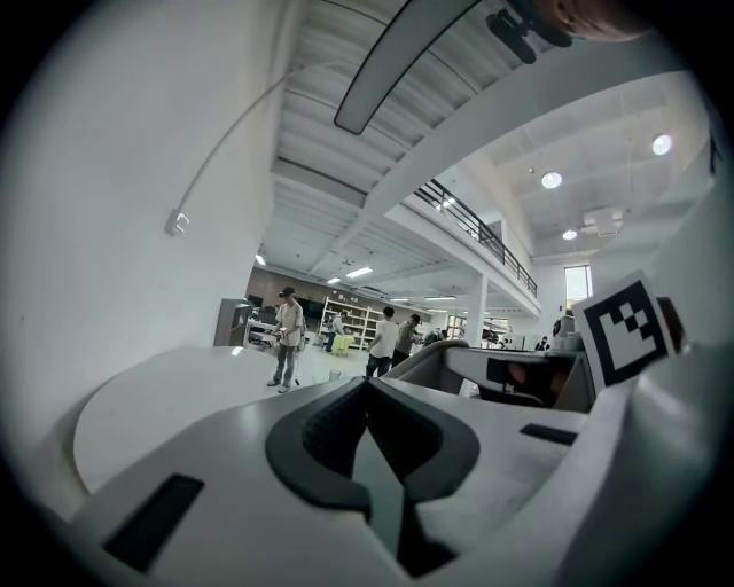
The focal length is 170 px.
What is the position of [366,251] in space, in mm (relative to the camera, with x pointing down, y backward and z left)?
(-941, -3777, -6)

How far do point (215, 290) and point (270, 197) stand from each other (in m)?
1.516

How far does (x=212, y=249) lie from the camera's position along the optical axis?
918mm

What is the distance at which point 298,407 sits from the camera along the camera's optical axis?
6.8 centimetres

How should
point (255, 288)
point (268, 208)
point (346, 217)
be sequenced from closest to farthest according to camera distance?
point (268, 208), point (346, 217), point (255, 288)

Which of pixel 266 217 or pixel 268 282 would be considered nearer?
pixel 266 217

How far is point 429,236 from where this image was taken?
228.4cm

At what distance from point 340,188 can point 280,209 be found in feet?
4.531

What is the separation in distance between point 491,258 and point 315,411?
12.941 feet

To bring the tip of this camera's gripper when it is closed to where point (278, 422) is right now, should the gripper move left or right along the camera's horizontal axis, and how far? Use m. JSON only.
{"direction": "left", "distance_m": 0.043}

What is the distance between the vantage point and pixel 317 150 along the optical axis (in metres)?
1.402

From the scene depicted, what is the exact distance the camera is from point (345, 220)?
2.709 metres

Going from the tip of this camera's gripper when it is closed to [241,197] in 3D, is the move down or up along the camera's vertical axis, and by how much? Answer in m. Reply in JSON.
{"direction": "up", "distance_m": 0.816}

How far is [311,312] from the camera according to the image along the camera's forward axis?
537.9cm

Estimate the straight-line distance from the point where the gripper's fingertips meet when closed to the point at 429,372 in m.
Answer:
0.091

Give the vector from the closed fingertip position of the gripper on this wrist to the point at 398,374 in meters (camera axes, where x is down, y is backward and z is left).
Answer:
(0.031, -0.059, -0.026)

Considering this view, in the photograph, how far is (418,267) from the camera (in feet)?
13.259

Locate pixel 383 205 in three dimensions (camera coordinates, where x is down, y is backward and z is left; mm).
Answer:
(-977, -1787, -193)

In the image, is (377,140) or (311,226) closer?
(377,140)

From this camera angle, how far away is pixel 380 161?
1.443m

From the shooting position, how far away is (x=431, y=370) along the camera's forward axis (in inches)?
6.75

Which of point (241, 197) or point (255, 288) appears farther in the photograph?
point (255, 288)

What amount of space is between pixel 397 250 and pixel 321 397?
3.554m

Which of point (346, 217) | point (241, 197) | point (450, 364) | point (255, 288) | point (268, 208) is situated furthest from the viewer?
point (255, 288)

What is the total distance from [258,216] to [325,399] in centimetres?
234.4

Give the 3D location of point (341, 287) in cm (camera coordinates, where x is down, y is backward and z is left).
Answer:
(-21.1, -537.0, 78.1)

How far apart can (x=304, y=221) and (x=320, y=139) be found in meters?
1.811
